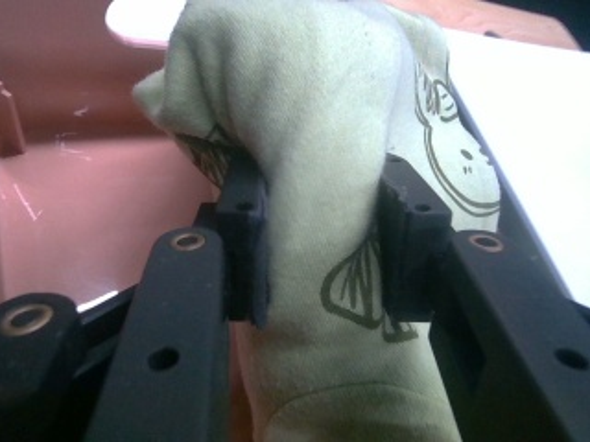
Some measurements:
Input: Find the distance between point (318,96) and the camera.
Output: 0.094 metres
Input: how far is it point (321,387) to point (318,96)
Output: 0.070 metres
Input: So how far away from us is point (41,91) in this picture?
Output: 0.155 metres
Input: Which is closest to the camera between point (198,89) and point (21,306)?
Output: Point (21,306)
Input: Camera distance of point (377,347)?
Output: 0.098 metres
